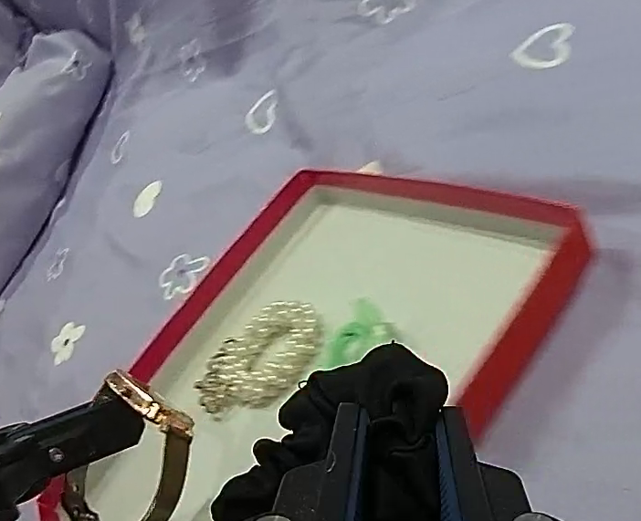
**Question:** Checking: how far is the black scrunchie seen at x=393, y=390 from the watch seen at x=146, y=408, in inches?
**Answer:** Just about 4.5 in.

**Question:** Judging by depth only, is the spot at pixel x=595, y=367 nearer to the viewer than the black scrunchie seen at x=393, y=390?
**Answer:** No.

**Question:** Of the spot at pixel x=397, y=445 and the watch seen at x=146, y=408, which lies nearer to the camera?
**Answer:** The spot at pixel x=397, y=445 is closest.

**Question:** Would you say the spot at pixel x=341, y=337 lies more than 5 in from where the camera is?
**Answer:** Yes.

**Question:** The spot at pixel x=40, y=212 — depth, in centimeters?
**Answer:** Depth: 65.3 cm.

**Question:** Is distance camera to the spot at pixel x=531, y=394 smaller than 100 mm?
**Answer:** No.

